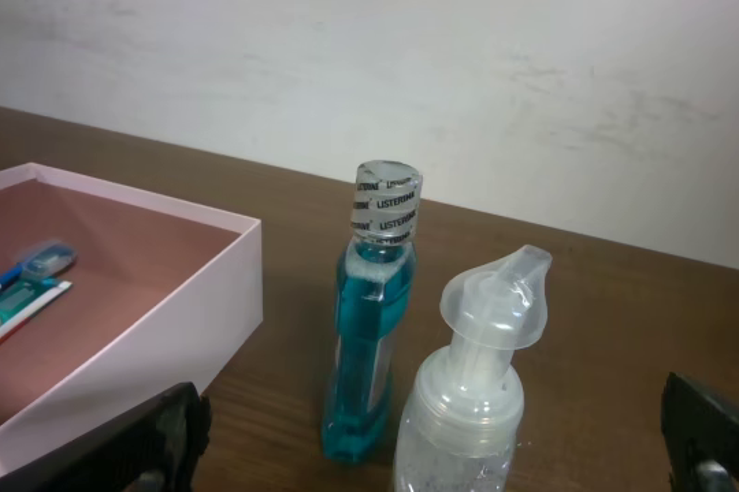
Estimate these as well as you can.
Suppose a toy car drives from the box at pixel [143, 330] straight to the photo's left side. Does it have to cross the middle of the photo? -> no
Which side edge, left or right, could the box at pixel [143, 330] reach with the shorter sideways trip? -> left
